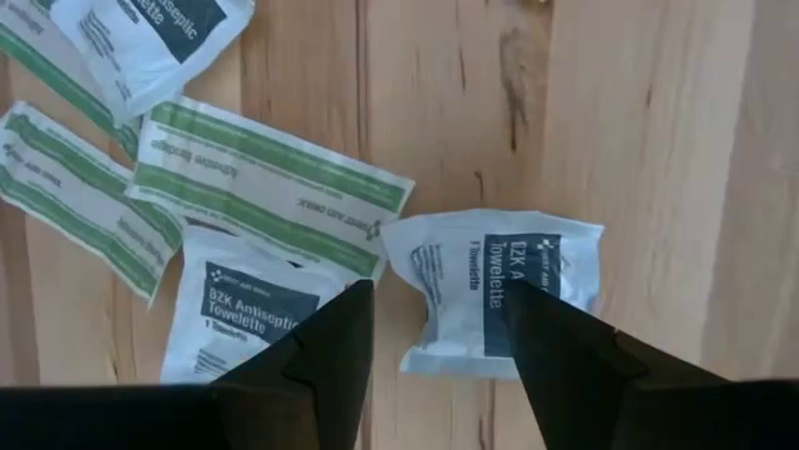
Which would be the incorrect pick if the instruction was 'take the one on the right in this view', the green-striped packet located at (63, 180) or the dark printed label located at (254, 305)? Answer: The green-striped packet
Suppose the robot wants the dark printed label located at (254, 305) dead centre in its view. Should it rotate the camera left or right? Answer: Left
Scanning this photo from bottom to top, which do you reach first, the green-striped packet located at (63, 180) or the dark printed label located at (254, 305)? Answer: The dark printed label
